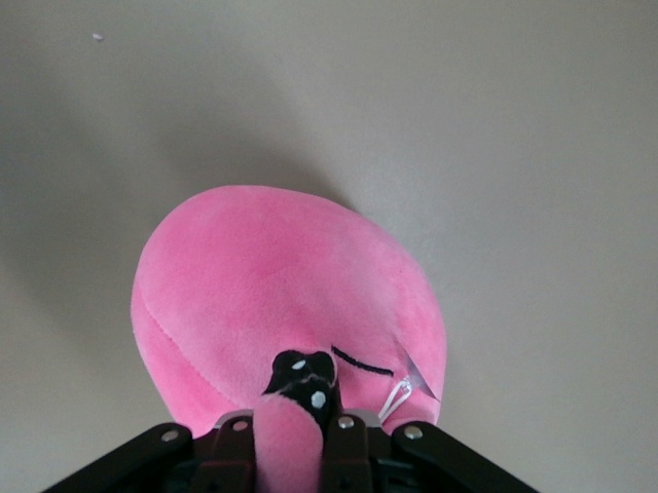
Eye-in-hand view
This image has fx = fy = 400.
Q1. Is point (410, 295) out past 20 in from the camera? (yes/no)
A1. No

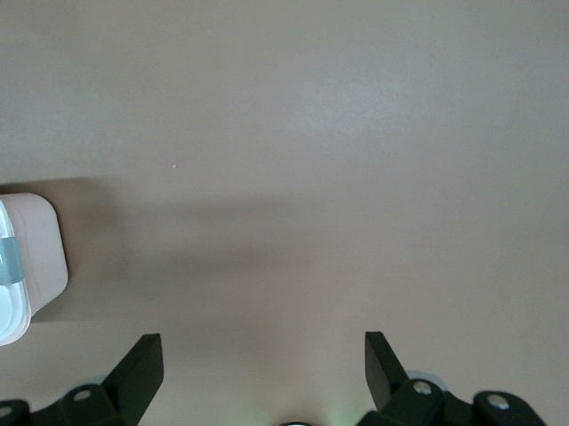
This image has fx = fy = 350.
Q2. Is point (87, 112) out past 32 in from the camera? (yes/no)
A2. No

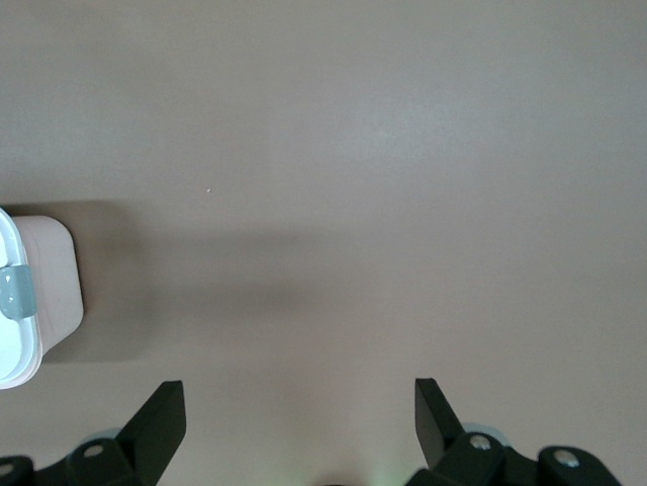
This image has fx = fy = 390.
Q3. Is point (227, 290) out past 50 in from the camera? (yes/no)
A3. No

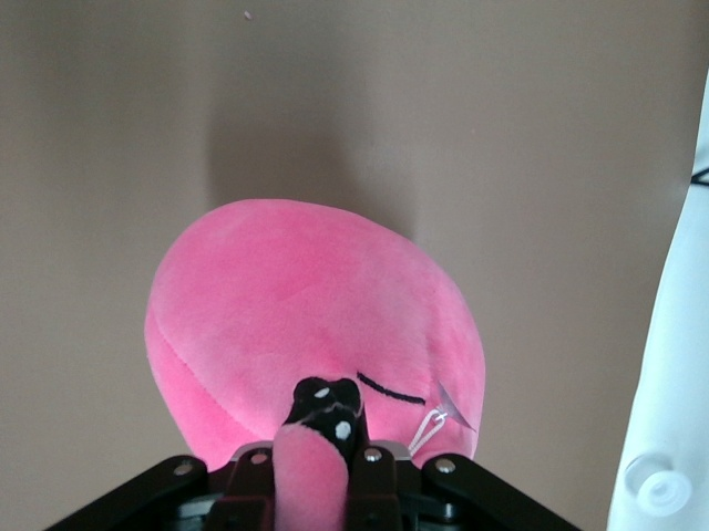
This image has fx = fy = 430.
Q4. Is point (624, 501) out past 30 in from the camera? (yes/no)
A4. No

